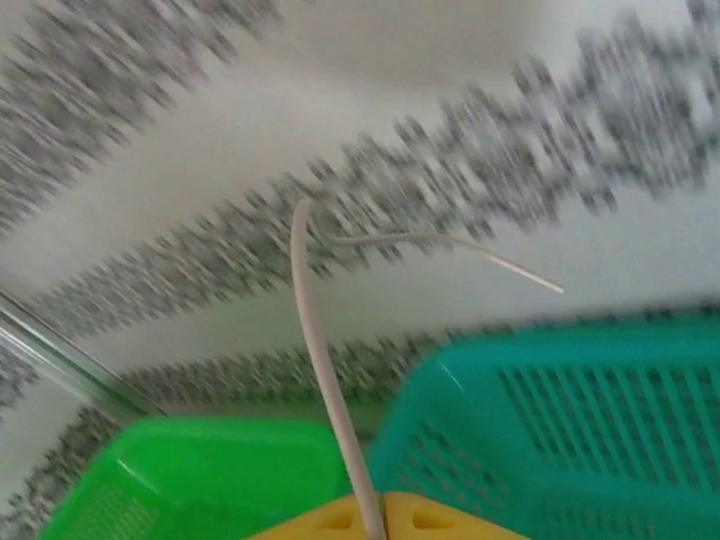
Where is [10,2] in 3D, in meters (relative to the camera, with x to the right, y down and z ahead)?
(-0.178, -0.136, 0.304)

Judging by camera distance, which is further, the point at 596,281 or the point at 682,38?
the point at 596,281

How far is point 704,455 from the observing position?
0.266m

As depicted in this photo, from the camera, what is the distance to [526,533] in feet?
1.088

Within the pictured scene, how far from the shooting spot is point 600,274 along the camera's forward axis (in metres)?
0.267

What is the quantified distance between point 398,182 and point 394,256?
5.5 centimetres

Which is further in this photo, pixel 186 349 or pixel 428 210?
pixel 186 349

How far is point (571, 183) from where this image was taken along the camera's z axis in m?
0.239

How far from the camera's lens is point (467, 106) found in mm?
234

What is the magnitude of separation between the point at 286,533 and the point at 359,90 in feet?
0.686

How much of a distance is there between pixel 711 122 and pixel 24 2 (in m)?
0.319

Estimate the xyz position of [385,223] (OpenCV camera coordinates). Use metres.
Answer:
(0.014, -0.024, 0.306)

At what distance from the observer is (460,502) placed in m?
0.322

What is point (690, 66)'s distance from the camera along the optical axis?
0.187 meters

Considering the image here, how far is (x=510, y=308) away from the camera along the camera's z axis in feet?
1.025

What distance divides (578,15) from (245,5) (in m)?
0.133
